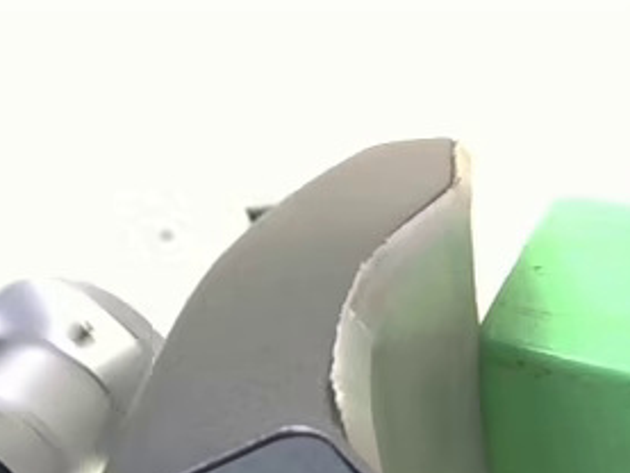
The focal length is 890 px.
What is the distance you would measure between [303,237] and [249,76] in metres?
0.232

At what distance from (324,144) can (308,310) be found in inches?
9.38

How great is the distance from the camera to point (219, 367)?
8.3 cm

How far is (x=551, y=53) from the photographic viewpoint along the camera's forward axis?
0.269 meters

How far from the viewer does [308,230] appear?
96 mm

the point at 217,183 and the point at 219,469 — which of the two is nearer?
the point at 219,469

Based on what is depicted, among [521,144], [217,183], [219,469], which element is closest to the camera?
[219,469]

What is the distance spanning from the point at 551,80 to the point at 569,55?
10 mm

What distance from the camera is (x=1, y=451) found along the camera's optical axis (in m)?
0.353

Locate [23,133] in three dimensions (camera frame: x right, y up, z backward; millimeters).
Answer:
(-113, 41, -376)

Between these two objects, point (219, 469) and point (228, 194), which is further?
point (228, 194)

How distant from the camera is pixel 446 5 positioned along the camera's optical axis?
27.5cm

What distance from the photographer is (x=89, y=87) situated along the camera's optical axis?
350mm

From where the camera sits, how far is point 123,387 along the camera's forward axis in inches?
15.94

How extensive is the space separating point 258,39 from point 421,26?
0.060 m

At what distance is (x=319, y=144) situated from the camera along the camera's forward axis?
32.1cm

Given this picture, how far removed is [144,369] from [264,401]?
0.336 metres

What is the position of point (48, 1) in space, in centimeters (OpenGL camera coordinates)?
(-9.3, 8.4, -33.7)

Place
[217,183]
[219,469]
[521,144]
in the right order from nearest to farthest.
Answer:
[219,469]
[521,144]
[217,183]

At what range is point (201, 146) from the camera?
34.4 centimetres

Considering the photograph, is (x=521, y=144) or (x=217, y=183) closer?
(x=521, y=144)

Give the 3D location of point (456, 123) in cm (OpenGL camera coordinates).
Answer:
(4.7, 3.8, -29.5)

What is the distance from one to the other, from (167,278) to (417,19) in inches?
6.51
